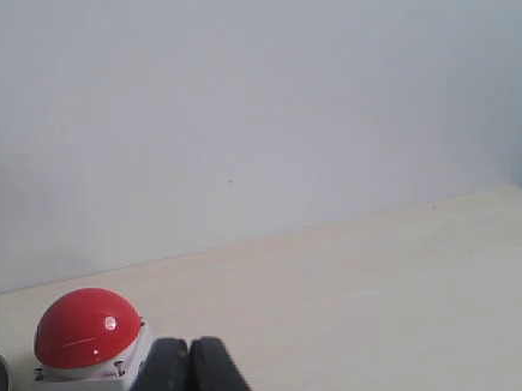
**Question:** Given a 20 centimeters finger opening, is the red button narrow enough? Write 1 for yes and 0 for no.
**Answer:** 1

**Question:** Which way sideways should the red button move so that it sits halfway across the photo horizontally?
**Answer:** right

